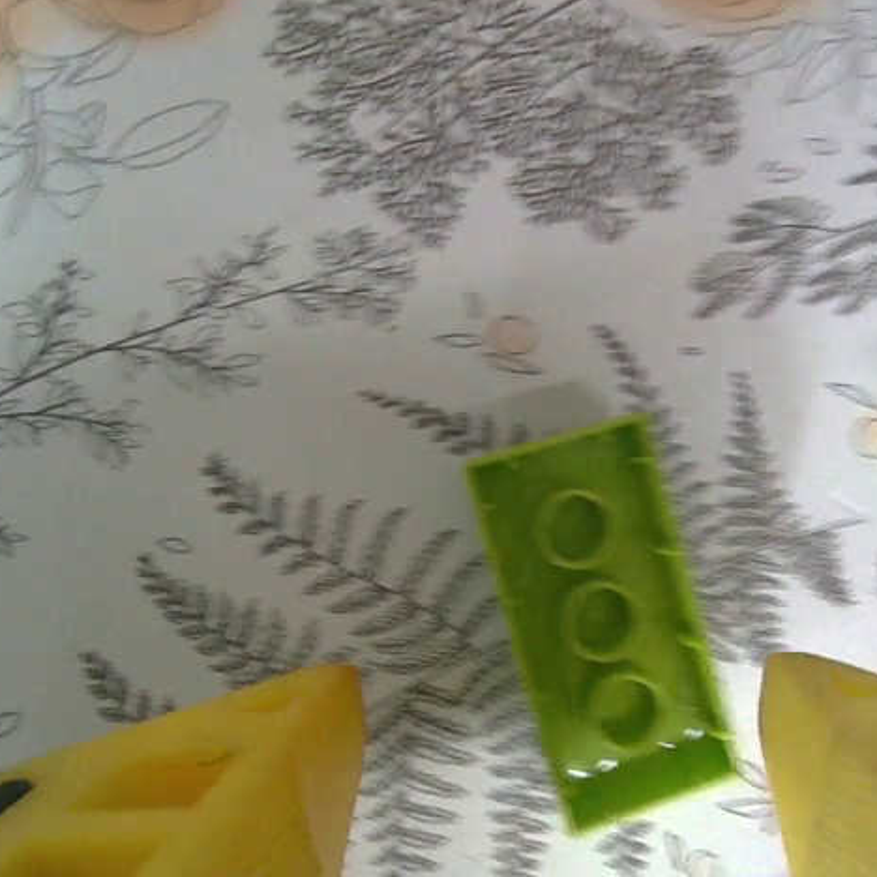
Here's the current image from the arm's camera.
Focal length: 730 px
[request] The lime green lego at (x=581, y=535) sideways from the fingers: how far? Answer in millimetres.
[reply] 4 millimetres right
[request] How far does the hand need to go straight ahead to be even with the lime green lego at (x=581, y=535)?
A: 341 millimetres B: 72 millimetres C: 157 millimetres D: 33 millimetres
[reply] D
